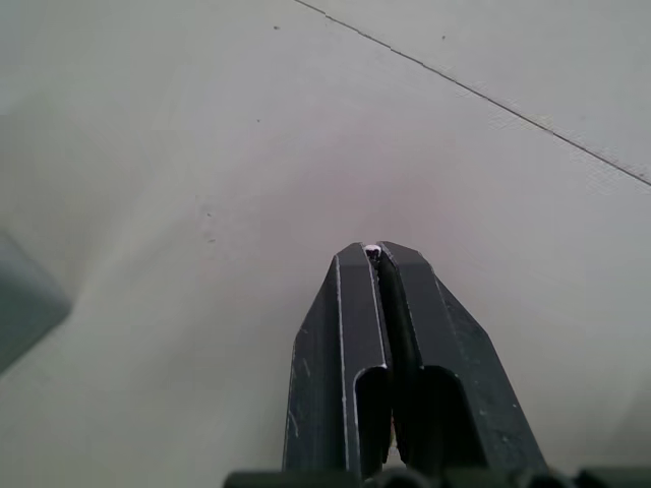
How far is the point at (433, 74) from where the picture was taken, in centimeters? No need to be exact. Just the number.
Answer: 17
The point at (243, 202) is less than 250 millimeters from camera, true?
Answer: Yes
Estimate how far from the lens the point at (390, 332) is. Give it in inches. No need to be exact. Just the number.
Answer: 3
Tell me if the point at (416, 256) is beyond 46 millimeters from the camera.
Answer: Yes
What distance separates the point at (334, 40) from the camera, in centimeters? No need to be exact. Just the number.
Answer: 19
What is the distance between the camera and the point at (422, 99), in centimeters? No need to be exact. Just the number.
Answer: 16
